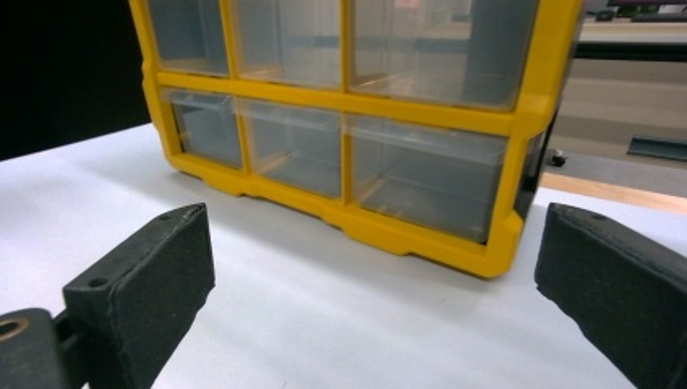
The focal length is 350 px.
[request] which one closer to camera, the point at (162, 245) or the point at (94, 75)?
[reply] the point at (162, 245)
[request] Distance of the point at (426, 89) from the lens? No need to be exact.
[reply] around 23 cm
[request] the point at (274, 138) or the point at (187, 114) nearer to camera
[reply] the point at (274, 138)
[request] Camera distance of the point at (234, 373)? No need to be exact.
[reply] around 19 cm
